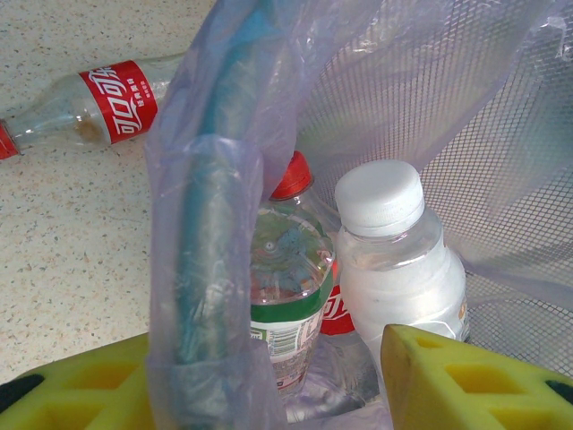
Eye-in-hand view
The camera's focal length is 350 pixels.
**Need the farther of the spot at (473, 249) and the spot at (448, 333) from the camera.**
spot at (473, 249)

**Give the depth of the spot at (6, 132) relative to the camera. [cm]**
25.9

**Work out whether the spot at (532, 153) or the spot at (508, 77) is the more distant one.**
spot at (532, 153)

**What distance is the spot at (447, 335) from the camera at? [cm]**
17.6

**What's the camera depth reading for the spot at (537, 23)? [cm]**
14.1

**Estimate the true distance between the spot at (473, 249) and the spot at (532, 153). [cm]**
8.3

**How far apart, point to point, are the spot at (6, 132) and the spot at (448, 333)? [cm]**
32.8

